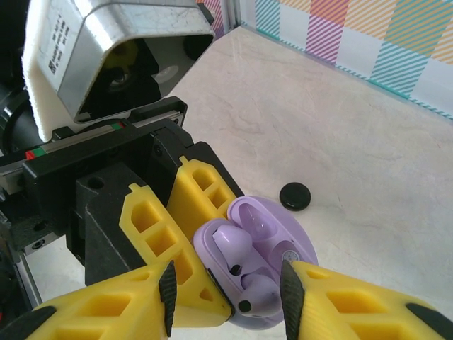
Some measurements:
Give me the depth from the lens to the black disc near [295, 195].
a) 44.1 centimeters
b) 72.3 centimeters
a
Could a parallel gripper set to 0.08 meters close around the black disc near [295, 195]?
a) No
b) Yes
b
